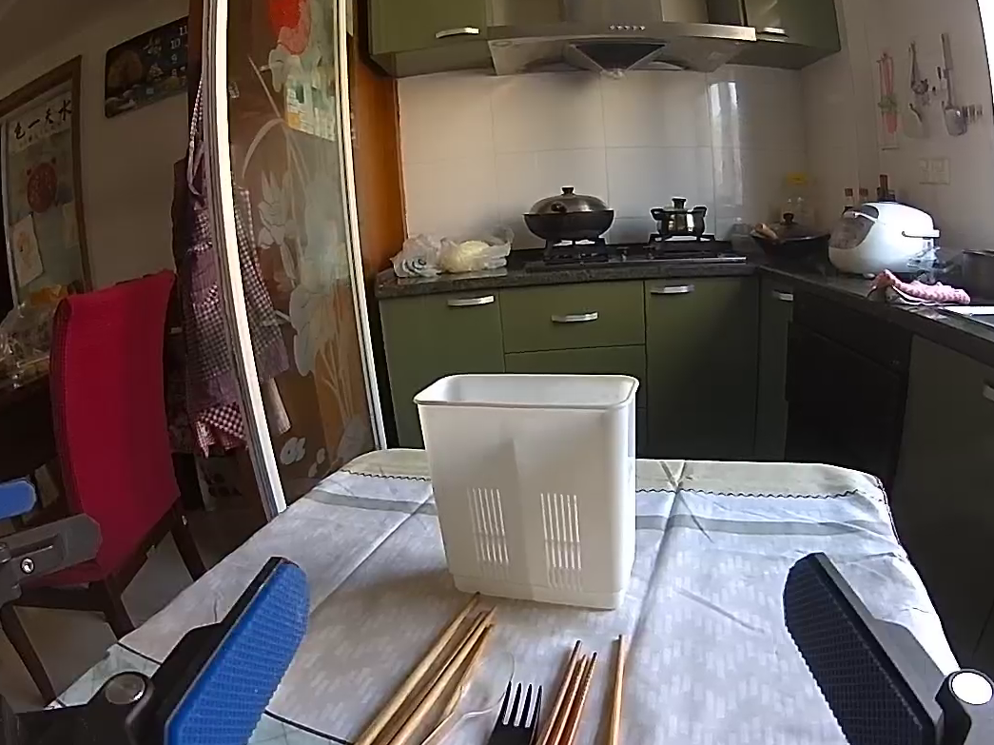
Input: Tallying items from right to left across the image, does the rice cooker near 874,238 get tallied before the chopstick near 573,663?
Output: yes
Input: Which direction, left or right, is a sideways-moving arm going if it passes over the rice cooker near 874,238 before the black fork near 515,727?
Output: left
